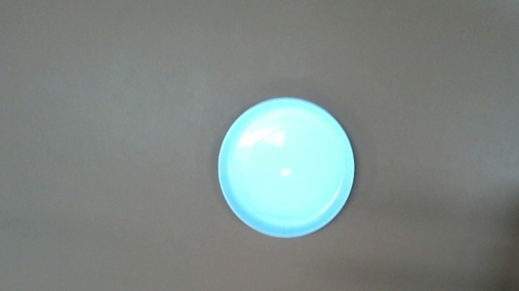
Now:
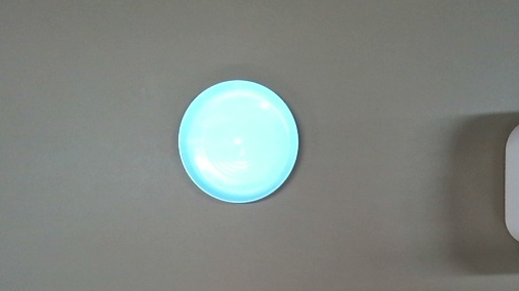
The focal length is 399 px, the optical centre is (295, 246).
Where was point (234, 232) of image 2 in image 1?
[263, 262]
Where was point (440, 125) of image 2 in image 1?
[516, 188]
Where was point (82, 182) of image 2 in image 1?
[107, 180]
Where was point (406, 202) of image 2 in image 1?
[458, 265]
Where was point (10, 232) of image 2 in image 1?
[24, 219]
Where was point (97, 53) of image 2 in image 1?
[143, 38]
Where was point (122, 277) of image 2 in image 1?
[136, 287]
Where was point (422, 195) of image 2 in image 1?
[476, 260]
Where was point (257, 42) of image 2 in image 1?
[328, 56]
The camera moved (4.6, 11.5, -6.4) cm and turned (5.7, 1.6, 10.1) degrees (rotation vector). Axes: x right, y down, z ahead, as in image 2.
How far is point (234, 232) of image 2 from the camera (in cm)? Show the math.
Same point in image 1: (263, 262)
Lens distortion: small
With the camera's turn undone = (263, 262) rotated by (-5.7, -1.6, -10.1) degrees = (258, 308)
Disparity in y = 308 − 232 = 76 px
Pixels from centre = 308 − 246 = 62 px
Depth = (focal length × move down − pixels from centre × move ahead) ÷ disparity = (399 × 11.5 − 62 × (-6.4)) ÷ 76 = (4588.5 − (-396.8)) ÷ 76 = 4985.3 ÷ 76 = 65.6 cm
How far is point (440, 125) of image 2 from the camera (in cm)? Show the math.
Same point in image 1: (516, 188)
Lens distortion: small
With the camera's turn undone = (516, 188) rotated by (-5.7, -1.6, -10.1) degrees = (489, 193)
Disparity in y = 193 − 125 = 68 px
Pixels from centre = 193 − 246 = -53 px
Depth = (focal length × move down − pixels from centre × move ahead) ÷ disparity = (399 × 11.5 − (-53) × (-6.4)) ÷ 68 = (4588.5 − 339.2) ÷ 68 = 4249.3 ÷ 68 = 62.5 cm
